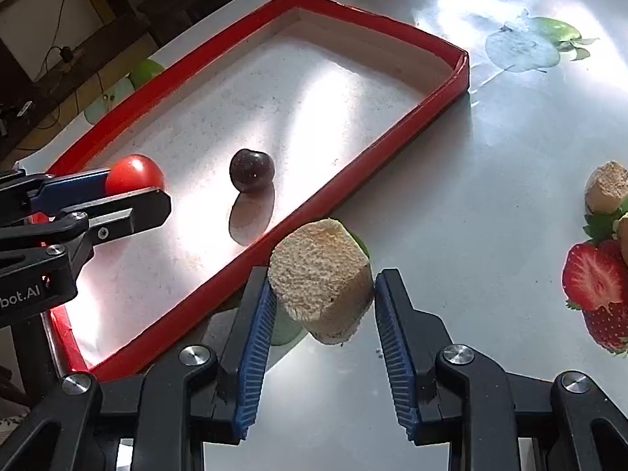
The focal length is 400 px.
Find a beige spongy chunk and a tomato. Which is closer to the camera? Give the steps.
Beige spongy chunk: pixel (320, 279), depth ≈ 10.9 cm
Tomato: pixel (133, 172), depth ≈ 18.1 cm
Compare the depths: 10.9 < 18.1
Closer to the camera: beige spongy chunk
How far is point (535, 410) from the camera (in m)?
0.061
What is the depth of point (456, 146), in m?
0.233
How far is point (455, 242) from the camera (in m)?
0.195
